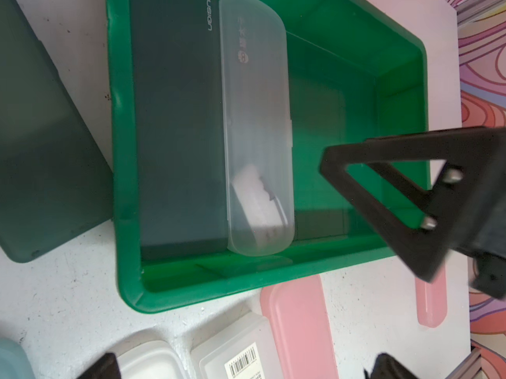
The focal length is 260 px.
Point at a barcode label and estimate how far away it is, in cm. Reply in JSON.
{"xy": [246, 358], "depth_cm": 22.2}
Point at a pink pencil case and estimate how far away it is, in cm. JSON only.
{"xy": [293, 303], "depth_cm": 26.8}
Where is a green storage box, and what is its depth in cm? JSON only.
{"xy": [358, 60], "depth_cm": 33.8}
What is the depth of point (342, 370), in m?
0.33
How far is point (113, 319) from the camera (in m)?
0.19
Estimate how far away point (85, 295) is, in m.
0.18
